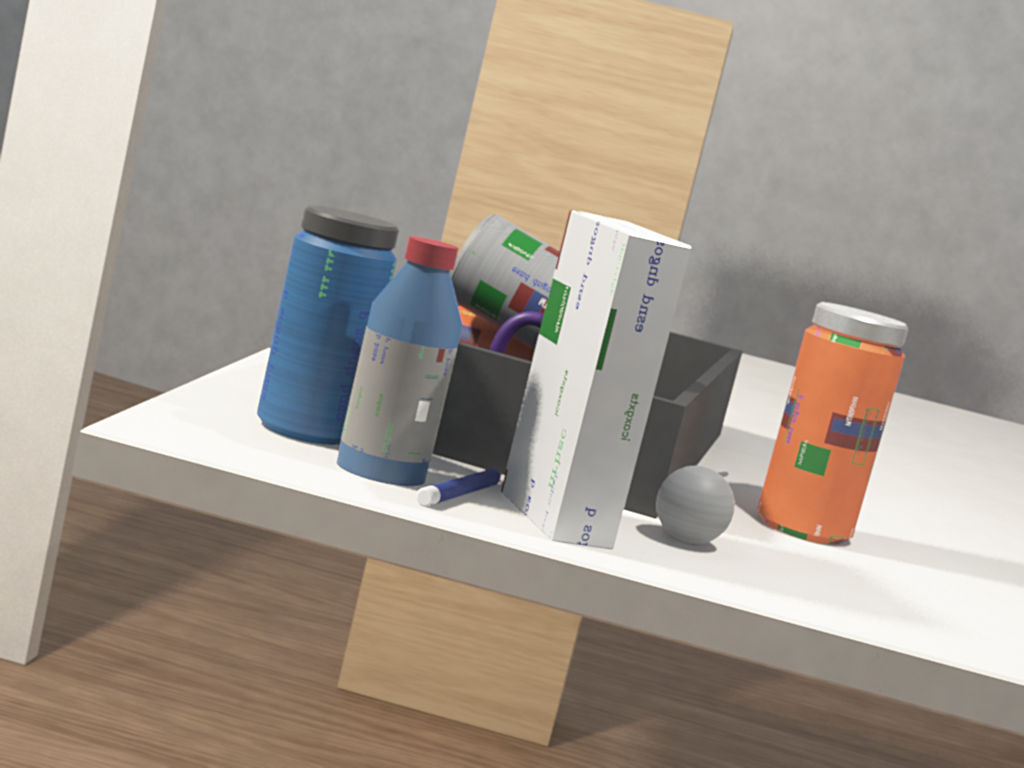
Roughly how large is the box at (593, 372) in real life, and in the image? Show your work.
Actual size ≈ 18.4 cm
Edges: (552, 540), (631, 224)
Size in pixels = √((631 − 552)² + (540 − 224)²) = 326 px
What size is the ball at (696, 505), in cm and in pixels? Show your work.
Actual size ≈ 4.7 cm
Edges: (656, 505), (734, 505)
Size in pixels = 734 − 656 = 78 px
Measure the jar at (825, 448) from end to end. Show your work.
Actual size ≈ 15.4 cm
Edges: (801, 538), (863, 311)
Size in pixels = √((863 − 801)² + (538 − 311)²) = 235 px
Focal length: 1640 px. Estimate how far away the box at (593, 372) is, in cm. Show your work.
Distance from the camera = focal length × actual size / size in pixels = 1640 × 18.4 / 326 = 92.6 cm
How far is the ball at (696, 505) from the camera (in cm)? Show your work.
Distance from the camera = focal length × actual size / size in pixels = 1640 × 4.7 / 78 = 98.8 cm
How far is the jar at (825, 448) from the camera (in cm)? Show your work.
Distance from the camera = focal length × actual size / size in pixels = 1640 × 15.4 / 235 = 107.5 cm
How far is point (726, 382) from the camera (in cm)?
131.0
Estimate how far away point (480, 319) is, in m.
1.280
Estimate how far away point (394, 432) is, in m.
0.959
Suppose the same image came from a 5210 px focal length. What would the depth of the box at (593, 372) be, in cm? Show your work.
Distance from the camera = focal length × actual size / size in pixels = 5210 × 18.4 / 326 = 294.1 cm
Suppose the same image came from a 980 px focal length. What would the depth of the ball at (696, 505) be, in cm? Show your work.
Distance from the camera = focal length × actual size / size in pixels = 980 × 4.7 / 78 = 59.1 cm
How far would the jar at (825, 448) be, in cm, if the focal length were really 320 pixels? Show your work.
Distance from the camera = focal length × actual size / size in pixels = 320 × 15.4 / 235 = 21.0 cm
